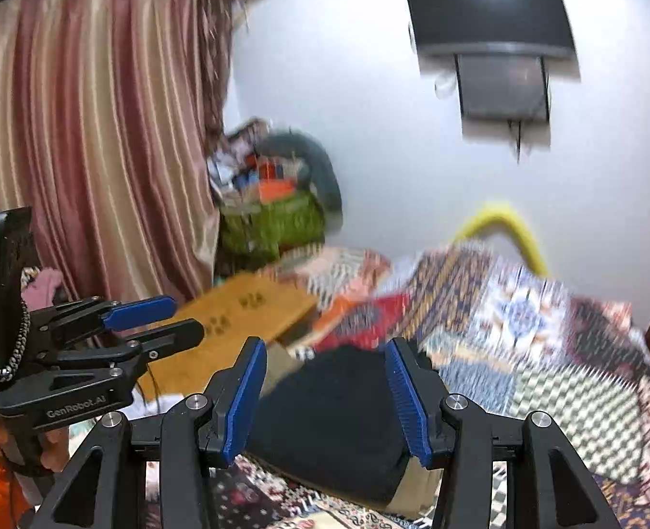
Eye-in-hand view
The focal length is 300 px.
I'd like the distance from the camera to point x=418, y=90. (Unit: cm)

122.1 cm, roughly.

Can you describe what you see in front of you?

Black gripper fingers with blue pads are in front of a dark folded cloth on a patchwork bedspread, with a brown board, a striped curtain, a pile of items and a wall-mounted screen behind.

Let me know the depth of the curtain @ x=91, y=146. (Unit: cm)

It's about 108.4 cm away.

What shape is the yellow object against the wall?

A curved arch

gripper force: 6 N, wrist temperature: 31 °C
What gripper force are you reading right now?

My gripper force reading is 6 N.

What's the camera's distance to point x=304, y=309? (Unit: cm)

Approximately 79.2 cm.

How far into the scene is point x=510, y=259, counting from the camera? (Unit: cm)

Around 126.1 cm.

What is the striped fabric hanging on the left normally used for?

It is a curtain, normally used to cover a window or doorway for privacy or to block light.

